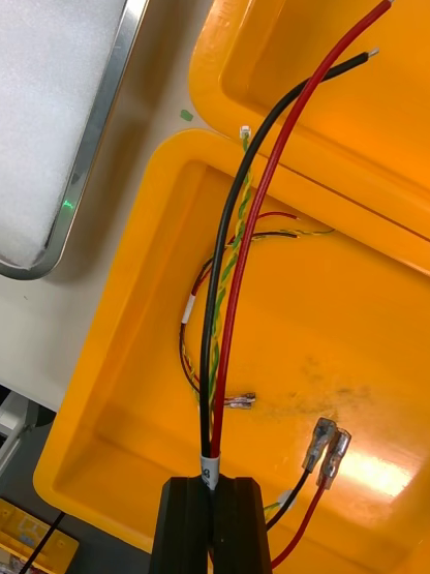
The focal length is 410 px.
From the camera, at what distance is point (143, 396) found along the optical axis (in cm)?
34.4

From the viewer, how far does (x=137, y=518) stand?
325 millimetres

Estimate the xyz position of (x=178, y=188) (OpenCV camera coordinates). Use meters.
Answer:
(-0.019, -0.052, 0.217)

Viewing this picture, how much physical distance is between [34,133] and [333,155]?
0.195 meters

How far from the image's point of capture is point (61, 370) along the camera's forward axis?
35.6cm

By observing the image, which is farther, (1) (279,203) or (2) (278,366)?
(2) (278,366)

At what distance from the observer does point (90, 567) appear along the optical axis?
1747 millimetres

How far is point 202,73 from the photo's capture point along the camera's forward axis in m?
0.186

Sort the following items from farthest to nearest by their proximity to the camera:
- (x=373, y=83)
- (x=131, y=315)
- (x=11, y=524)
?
(x=11, y=524), (x=131, y=315), (x=373, y=83)

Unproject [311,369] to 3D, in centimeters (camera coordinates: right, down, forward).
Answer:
(7.2, 6.2, 30.6)

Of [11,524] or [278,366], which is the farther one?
[11,524]

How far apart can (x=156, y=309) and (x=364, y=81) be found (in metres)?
0.203

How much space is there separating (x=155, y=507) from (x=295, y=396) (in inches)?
6.04

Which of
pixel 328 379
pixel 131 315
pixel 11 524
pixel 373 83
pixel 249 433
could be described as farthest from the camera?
pixel 11 524

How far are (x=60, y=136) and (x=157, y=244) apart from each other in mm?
101

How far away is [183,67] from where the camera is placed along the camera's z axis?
0.250 m

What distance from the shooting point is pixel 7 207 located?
0.287 m

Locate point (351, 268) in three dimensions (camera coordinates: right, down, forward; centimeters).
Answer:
(9.1, -1.2, 27.3)

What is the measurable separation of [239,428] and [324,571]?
0.156 m

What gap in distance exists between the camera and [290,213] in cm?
26.6

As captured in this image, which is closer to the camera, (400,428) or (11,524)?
(400,428)

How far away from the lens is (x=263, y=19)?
0.205m

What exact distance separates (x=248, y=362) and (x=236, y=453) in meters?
0.092
